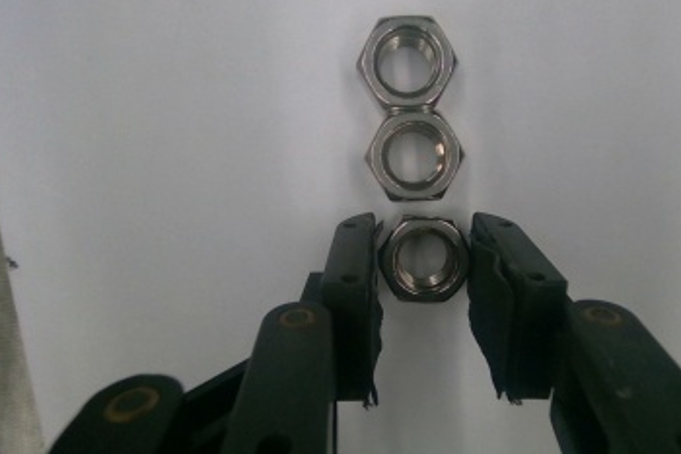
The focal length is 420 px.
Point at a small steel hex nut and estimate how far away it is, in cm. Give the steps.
Position in the image: (403, 30)
Edges: (358, 62), (456, 62)
Apparent size = 456 - 358 = 98 px
True size ≈ 2.2 cm
Distance = focal length · true size / apparent size = 420 · 2.2 / 98 = 9.4 cm
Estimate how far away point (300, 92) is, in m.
0.107
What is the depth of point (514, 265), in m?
0.073
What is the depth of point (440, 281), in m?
0.091
